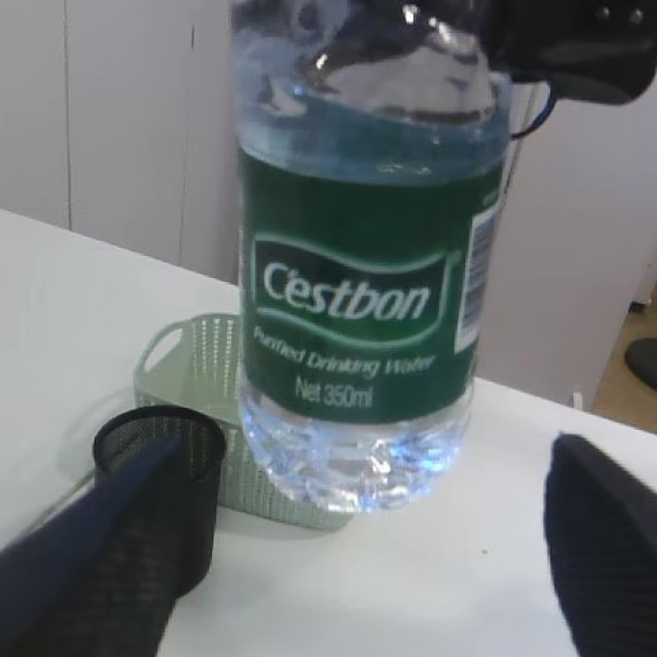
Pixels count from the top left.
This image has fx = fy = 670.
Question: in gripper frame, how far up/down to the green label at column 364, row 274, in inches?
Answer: 0.8 inches up

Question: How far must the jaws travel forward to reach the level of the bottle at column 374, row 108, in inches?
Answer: 2.2 inches

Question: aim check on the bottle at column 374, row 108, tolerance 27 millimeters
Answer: no

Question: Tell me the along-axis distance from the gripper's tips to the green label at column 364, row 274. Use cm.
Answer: 5.3 centimeters

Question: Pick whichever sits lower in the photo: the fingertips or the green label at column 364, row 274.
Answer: the fingertips

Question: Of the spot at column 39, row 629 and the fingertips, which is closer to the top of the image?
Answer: the fingertips

